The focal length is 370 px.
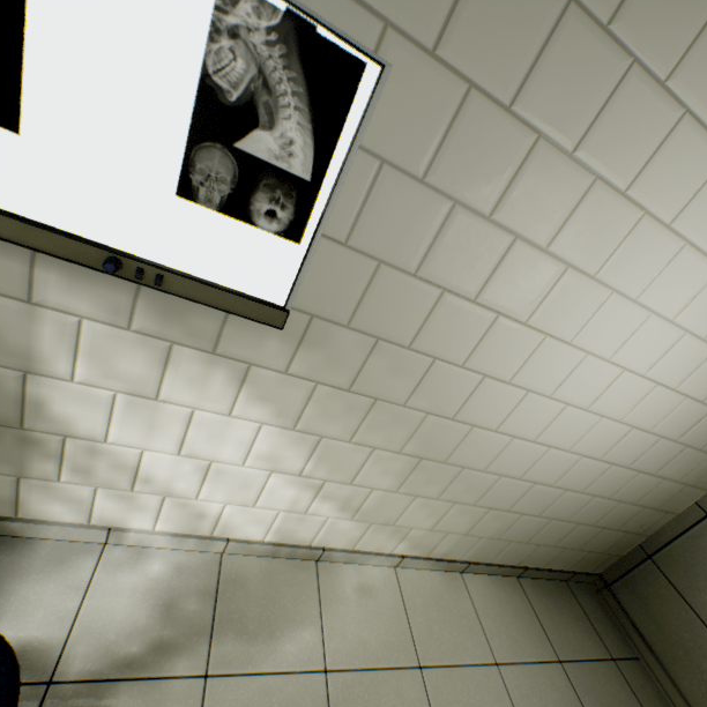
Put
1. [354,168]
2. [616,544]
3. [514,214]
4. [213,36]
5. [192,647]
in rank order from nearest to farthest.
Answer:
[213,36]
[354,168]
[514,214]
[192,647]
[616,544]

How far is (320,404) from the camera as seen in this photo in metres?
1.43

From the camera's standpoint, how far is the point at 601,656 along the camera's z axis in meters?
2.29

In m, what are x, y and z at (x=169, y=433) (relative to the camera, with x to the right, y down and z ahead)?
(-0.69, 0.30, 1.38)

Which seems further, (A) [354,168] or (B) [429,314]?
(B) [429,314]

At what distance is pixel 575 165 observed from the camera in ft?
3.60

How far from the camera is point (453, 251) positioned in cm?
118

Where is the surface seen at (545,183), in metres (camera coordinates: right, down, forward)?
(0.58, -0.51, 1.11)

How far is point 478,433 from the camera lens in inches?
66.1

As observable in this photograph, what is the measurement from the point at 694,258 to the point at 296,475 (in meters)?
1.77

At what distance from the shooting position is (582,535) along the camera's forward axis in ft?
7.88

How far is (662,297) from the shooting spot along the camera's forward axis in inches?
56.1

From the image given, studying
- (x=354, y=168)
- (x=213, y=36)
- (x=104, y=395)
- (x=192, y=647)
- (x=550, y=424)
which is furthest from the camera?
(x=550, y=424)

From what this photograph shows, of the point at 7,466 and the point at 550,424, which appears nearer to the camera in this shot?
the point at 7,466

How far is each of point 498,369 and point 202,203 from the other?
1192 mm

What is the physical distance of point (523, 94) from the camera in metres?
0.98

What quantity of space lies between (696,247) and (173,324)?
1829 millimetres

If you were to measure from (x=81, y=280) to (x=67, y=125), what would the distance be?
1.34ft

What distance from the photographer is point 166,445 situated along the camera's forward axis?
141cm

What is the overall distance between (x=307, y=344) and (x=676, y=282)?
1.41 metres

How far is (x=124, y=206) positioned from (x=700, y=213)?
69.6 inches

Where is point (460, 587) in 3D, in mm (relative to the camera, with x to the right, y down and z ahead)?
(662, 1445, 2254)

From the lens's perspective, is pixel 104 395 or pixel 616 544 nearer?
pixel 104 395
